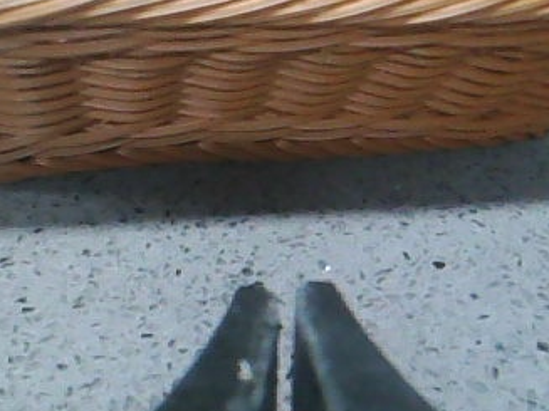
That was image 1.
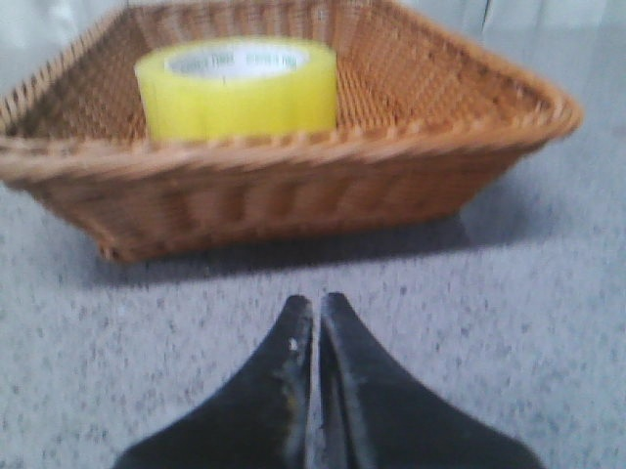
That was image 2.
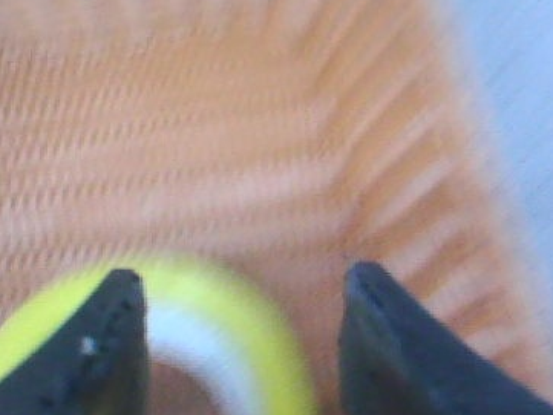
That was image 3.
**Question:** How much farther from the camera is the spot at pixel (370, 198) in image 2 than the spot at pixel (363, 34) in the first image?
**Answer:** 39 mm.

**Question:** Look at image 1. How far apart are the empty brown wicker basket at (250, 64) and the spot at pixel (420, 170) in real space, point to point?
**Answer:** Approximately 68 mm.

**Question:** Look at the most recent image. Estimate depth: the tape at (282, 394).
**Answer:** Approximately 251 mm.

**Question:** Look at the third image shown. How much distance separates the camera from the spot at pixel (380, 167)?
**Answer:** Approximately 312 mm.

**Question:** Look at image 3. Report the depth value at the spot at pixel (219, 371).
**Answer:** Approximately 248 mm.

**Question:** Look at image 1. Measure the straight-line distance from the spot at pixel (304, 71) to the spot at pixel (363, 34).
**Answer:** Approximately 18 mm.

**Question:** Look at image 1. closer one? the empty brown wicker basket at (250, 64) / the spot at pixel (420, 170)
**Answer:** The empty brown wicker basket at (250, 64).

